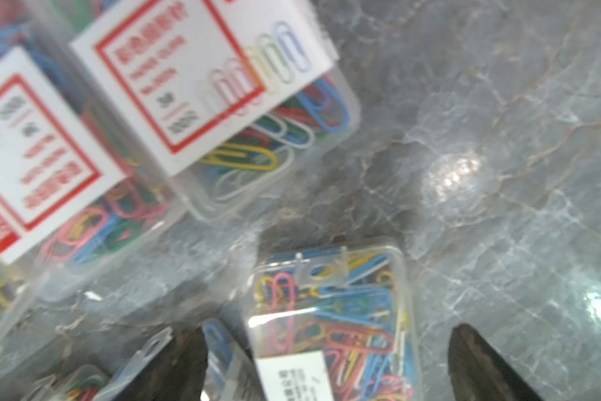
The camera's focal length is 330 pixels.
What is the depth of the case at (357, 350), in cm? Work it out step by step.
Real span ≈ 5.1 cm
Endpoints: (256, 364), (417, 342)
Apparent span = sqrt((417 - 256)^2 + (364 - 342)^2) = 162 px
Distance = focal length * real span / apparent span = 330 * 5.1 / 162 = 10.4 cm
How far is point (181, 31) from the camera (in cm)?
7.3
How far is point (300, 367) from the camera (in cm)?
10.2
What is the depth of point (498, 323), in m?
0.124
